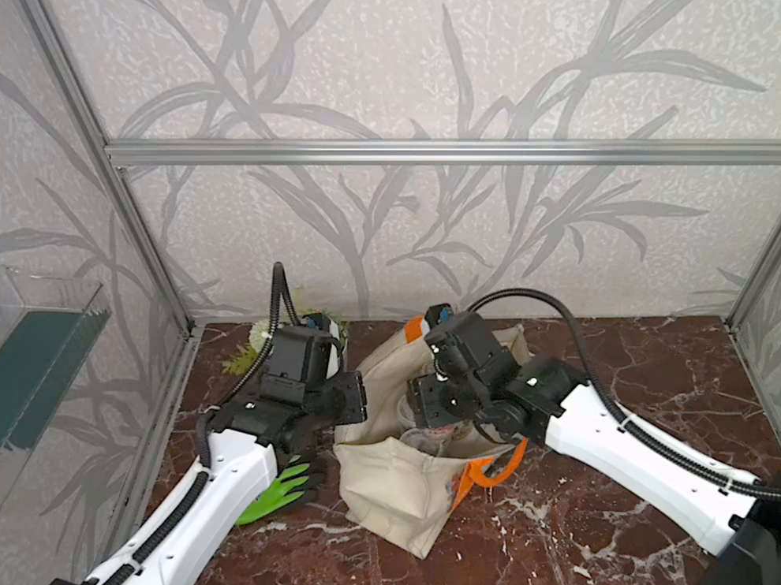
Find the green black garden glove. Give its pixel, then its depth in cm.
(280, 493), 96.1 cm
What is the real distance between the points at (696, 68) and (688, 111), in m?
0.07
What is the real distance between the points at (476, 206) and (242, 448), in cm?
69.6
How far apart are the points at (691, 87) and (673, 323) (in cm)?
49.6
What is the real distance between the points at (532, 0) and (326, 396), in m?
0.62
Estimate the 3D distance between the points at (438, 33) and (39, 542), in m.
0.94
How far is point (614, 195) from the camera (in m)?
1.06
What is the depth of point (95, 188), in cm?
96.6
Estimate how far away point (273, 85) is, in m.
0.90
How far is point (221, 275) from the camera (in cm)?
118.7
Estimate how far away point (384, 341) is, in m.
0.87
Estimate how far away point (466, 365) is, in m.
0.61
